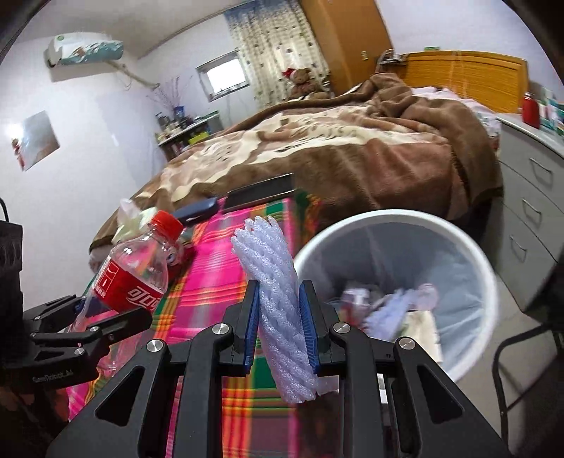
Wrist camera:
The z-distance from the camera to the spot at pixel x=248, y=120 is 1440 millimetres.
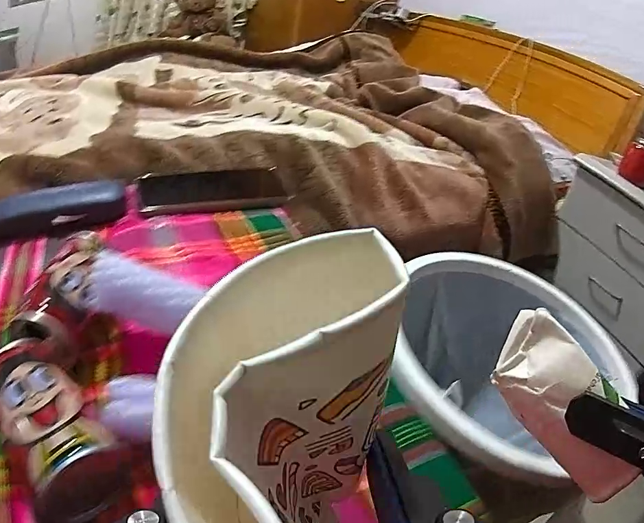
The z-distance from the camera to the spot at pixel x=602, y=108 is 1001 millimetres.
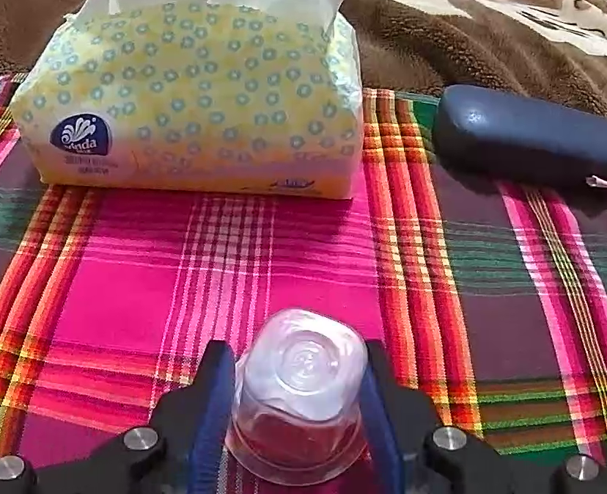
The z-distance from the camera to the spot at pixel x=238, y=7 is 153 millimetres.
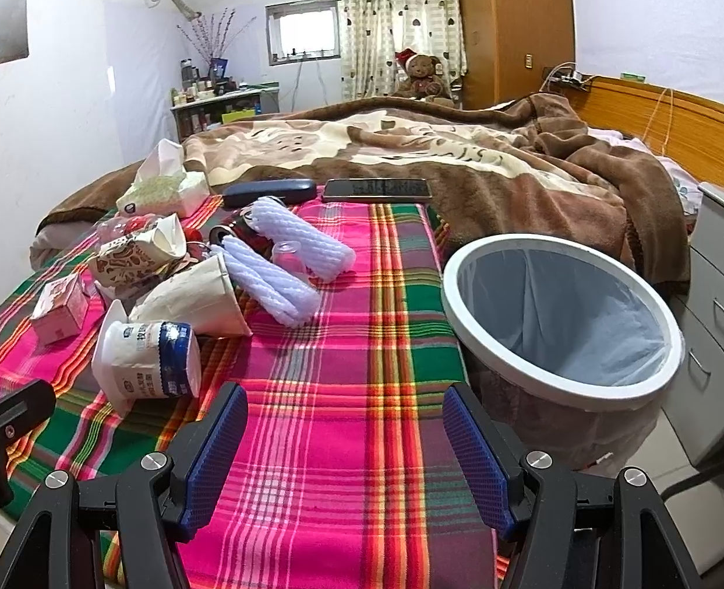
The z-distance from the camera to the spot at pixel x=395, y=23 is 2077 millimetres.
